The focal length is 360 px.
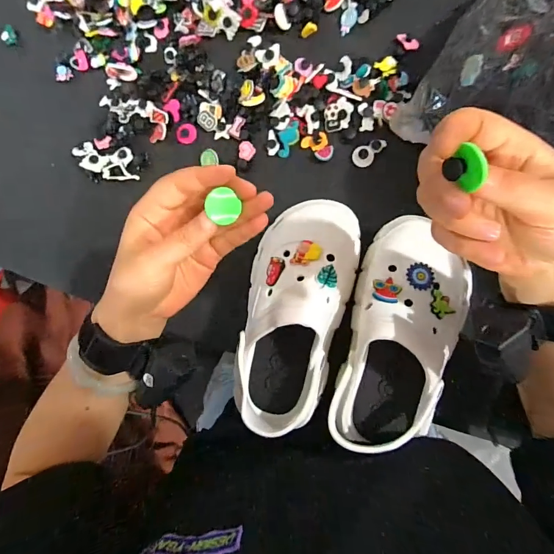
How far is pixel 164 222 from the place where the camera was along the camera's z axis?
255mm

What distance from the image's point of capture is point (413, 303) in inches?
13.13

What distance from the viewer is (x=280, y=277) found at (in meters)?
0.353

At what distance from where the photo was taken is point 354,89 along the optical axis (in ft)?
1.413

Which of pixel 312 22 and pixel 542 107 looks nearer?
pixel 542 107

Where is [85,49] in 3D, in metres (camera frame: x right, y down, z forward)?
(-0.261, -0.310, 0.495)

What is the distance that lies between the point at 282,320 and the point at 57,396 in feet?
0.691

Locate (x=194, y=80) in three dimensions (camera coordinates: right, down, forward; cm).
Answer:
(-10.6, -25.2, 46.7)

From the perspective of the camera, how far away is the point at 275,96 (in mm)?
449

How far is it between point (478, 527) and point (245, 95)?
535 mm

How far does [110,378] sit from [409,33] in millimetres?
495

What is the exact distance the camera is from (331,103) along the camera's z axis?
0.438m

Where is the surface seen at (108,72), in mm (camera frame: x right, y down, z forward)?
(-224, -273, 485)

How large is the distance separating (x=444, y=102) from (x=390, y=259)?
0.534 ft

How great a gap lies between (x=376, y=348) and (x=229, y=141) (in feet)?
1.003

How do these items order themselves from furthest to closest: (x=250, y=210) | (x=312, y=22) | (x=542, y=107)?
(x=312, y=22), (x=542, y=107), (x=250, y=210)

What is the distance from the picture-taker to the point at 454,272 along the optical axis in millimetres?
345

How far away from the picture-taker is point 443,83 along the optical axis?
1.176 ft

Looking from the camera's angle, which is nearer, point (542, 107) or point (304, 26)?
point (542, 107)

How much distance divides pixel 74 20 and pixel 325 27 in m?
0.340

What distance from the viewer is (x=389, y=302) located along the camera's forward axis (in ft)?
1.082

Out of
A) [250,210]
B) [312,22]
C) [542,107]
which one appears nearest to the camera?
[250,210]

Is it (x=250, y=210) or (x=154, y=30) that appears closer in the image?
(x=250, y=210)
